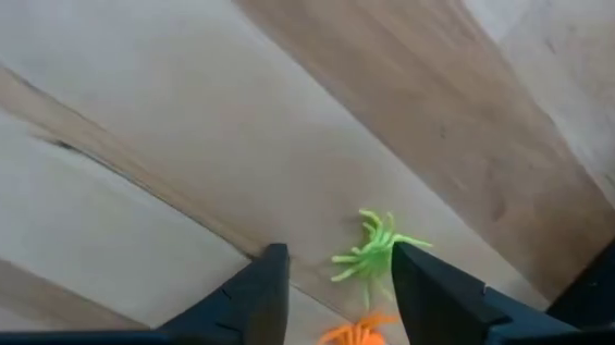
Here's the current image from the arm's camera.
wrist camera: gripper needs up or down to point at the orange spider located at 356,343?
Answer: down
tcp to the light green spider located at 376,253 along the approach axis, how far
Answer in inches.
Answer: about 0.3 inches
